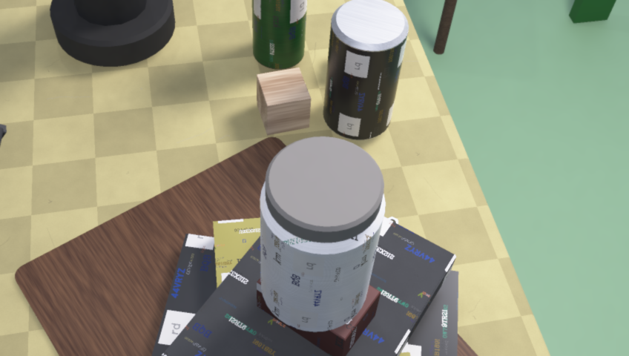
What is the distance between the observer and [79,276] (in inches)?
24.16

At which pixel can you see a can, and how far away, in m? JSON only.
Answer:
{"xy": [363, 67], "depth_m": 0.639}

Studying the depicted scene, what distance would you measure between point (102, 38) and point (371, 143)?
0.280 metres

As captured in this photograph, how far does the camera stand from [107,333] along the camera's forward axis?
1.918 feet

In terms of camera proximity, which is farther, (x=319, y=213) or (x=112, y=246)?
(x=112, y=246)

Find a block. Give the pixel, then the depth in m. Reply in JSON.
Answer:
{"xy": [283, 101], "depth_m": 0.688}

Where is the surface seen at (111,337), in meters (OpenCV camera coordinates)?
(-0.156, 0.122, 0.583)

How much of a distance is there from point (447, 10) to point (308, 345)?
4.593ft

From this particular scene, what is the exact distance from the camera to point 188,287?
1.959ft

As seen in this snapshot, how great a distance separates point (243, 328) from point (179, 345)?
4.5 cm

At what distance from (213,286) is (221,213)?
0.264 ft

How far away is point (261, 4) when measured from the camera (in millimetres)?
707

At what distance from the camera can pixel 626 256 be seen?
156.2 cm

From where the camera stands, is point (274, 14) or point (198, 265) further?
point (274, 14)

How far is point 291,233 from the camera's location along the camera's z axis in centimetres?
41.5

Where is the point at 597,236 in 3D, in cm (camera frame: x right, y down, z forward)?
(59.3, 12.2, 159.0)

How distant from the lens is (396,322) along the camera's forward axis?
21.36 inches

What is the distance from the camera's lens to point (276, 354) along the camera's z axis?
0.523m

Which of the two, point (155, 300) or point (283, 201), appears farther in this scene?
point (155, 300)
